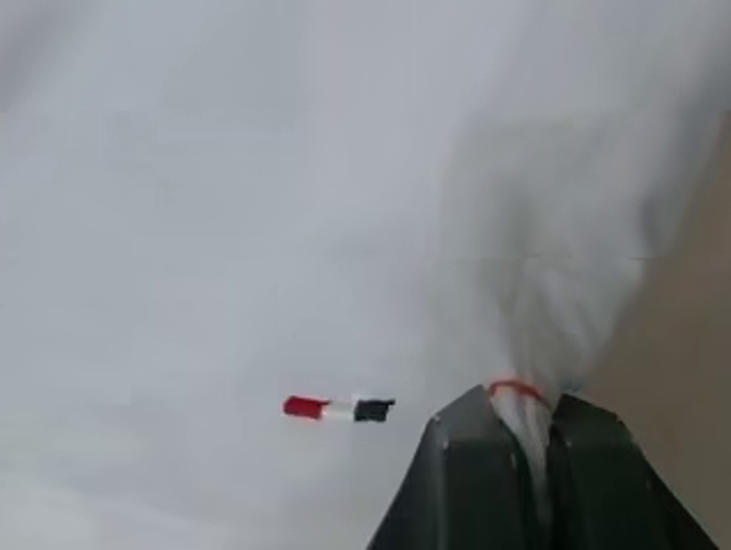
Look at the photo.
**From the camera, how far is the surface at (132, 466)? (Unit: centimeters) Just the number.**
15.8

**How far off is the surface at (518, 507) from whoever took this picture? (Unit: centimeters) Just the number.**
6.8

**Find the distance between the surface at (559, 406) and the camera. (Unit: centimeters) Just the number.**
8.6

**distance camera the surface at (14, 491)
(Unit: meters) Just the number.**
0.165

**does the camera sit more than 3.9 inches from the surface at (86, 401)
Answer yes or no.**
Yes.

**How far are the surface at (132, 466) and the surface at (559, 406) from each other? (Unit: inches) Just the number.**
3.8

